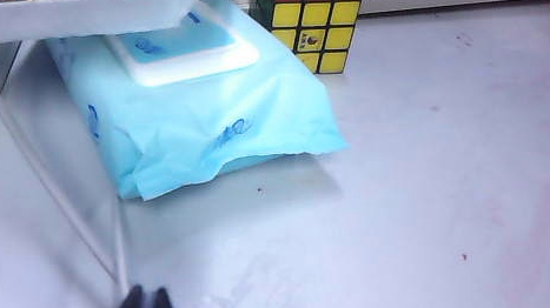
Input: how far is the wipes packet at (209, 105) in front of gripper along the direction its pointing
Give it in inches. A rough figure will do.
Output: 6 in.
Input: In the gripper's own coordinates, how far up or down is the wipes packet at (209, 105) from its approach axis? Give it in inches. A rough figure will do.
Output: 2 in down.
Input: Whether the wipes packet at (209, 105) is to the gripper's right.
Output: Yes.
